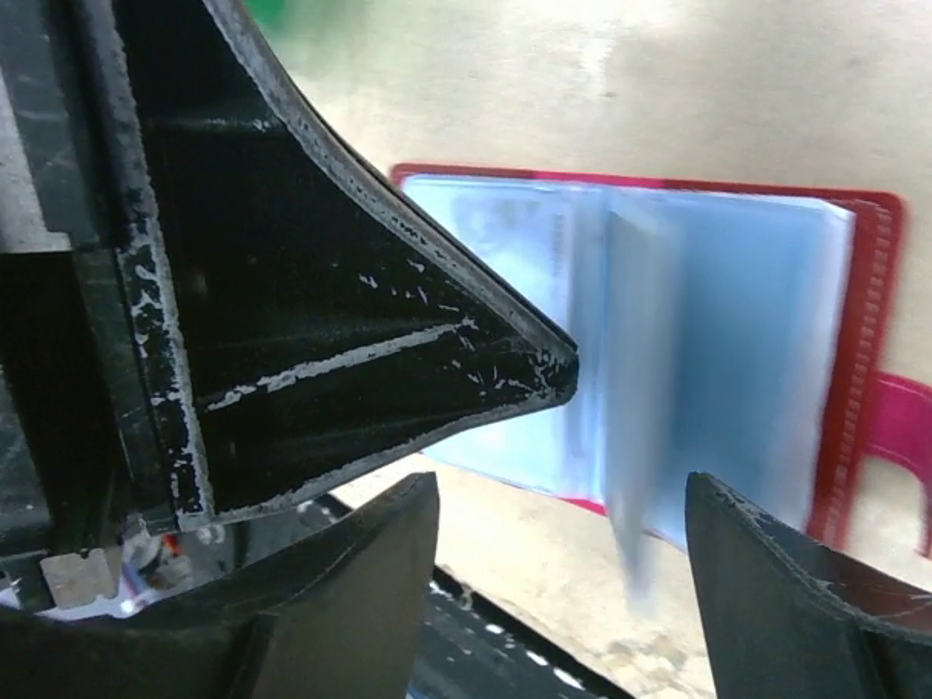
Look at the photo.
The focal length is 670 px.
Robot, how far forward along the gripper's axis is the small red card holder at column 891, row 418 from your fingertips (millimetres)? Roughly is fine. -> approximately 20 mm
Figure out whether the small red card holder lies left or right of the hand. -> right
